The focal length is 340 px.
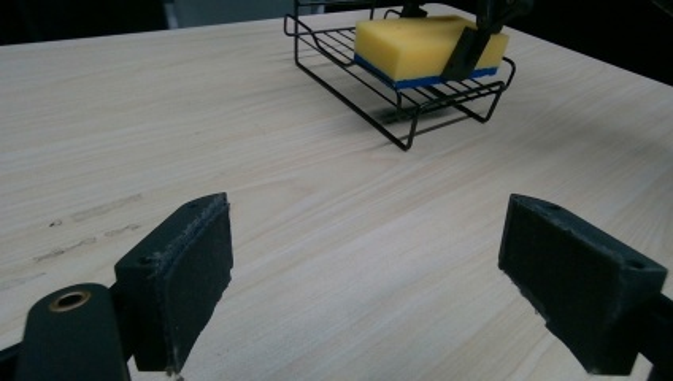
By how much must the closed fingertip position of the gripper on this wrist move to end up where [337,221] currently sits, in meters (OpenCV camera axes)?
(-0.009, 0.014, 0.115)

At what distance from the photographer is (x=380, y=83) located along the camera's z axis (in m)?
0.39

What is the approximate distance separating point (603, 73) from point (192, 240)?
0.59 meters

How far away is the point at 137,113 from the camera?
301 millimetres

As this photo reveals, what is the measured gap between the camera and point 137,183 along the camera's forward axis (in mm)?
238

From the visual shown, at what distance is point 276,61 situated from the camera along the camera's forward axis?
0.41 m

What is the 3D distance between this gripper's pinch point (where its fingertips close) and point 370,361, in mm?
92

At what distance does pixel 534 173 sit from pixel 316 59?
273mm

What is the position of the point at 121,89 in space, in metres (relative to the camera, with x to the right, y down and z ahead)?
(-0.205, -0.096, 0.328)

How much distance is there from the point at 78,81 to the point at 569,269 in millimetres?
413

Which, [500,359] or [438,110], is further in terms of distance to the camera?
[438,110]

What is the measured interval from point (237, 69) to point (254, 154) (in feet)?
0.52

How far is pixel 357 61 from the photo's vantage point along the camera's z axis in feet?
0.98

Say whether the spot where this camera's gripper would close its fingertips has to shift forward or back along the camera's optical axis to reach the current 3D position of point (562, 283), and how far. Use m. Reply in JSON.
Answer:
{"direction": "back", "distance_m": 0.036}

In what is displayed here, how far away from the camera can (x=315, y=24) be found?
1.681ft

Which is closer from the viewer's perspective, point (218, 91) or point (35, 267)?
point (35, 267)

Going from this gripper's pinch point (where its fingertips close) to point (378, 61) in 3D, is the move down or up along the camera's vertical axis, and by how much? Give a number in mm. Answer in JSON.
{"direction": "up", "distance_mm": 109}

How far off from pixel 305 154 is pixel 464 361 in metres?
0.18

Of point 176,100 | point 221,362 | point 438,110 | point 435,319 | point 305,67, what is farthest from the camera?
point 305,67

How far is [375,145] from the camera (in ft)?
0.97

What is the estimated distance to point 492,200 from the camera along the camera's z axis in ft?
0.84

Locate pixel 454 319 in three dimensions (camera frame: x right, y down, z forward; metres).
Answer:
(0.064, 0.070, 0.183)

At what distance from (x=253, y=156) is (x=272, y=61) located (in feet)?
0.60

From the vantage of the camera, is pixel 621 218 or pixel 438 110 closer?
pixel 621 218

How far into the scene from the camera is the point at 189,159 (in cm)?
26.1

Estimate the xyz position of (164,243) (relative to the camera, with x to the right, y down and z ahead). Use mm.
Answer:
(-35, 11, 69)

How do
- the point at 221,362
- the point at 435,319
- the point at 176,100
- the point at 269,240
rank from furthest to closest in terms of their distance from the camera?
the point at 176,100, the point at 269,240, the point at 435,319, the point at 221,362
